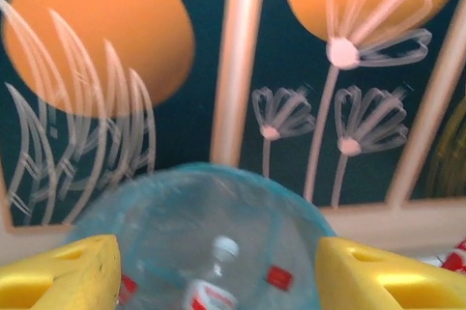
Operator: When handing tools across in bottom-to-top image order, which of the bottle located at (x=210, y=303) or the white cap located at (x=223, y=243) passes over last?
Robot: the white cap
Operator: Suppose someone nudged the red label located at (x=278, y=277) farther from the gripper. In the camera's view, would it shift right or left?
Robot: right
Operator: To measure how far the red label located at (x=278, y=277) is from the gripper, holding the tape's zero end at the gripper, which way would the tape run as seen from the camera, left or right?
Robot: right
